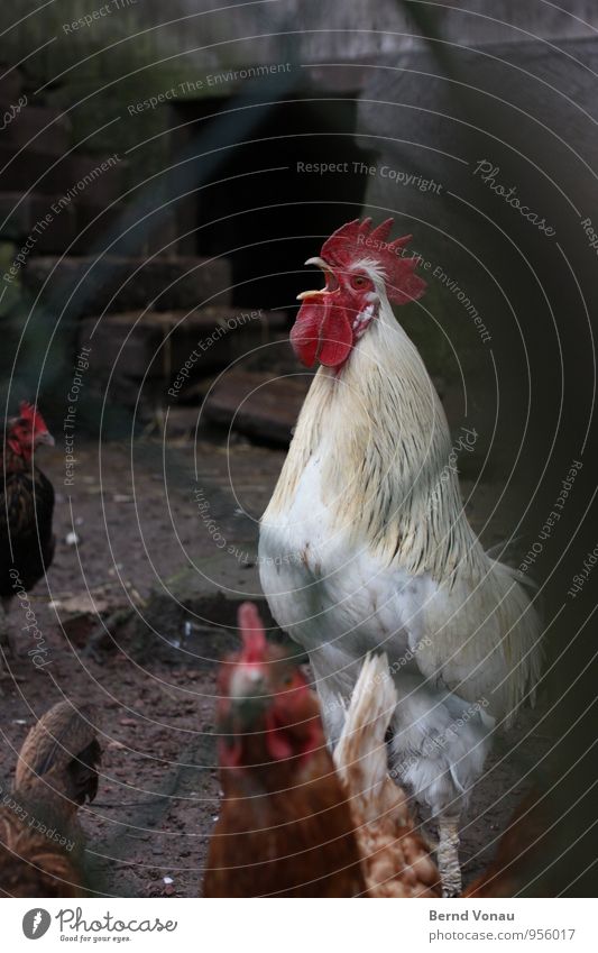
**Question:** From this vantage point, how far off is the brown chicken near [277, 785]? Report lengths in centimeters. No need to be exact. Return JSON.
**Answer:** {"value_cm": 109}

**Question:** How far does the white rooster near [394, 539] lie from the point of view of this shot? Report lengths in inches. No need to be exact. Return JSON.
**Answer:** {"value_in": 49}

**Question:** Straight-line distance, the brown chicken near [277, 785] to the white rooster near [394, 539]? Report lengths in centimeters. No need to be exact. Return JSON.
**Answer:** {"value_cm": 24}

